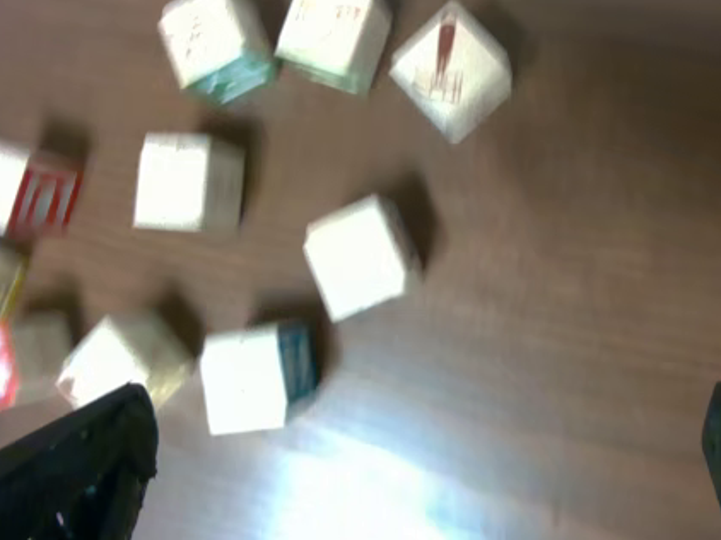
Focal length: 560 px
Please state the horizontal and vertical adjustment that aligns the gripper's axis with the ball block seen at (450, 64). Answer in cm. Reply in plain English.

To center the ball block seen at (450, 64) on the tool axis, the gripper moves 0.9 cm to the right and 4.4 cm up.

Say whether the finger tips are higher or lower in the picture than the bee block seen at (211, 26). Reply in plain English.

In the picture, the finger tips appear lower than the bee block seen at (211, 26).

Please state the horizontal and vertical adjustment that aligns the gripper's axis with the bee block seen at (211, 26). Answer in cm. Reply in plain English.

To center the bee block seen at (211, 26) on the tool axis, the gripper moves 8.1 cm to the left and 5.4 cm up.

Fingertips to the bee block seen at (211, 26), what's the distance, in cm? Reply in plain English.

The separation between the fingertips and the bee block seen at (211, 26) measures 18.0 cm.

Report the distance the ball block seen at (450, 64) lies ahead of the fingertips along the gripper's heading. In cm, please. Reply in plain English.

Ignoring sideways offset, the ball block seen at (450, 64) is ahead of the fingertips along the approach axis by 12.4 cm.

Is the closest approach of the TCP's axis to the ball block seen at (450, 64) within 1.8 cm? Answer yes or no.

No.

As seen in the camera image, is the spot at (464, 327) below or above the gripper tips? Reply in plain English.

The spot at (464, 327) appears above the gripper tips in the camera image.

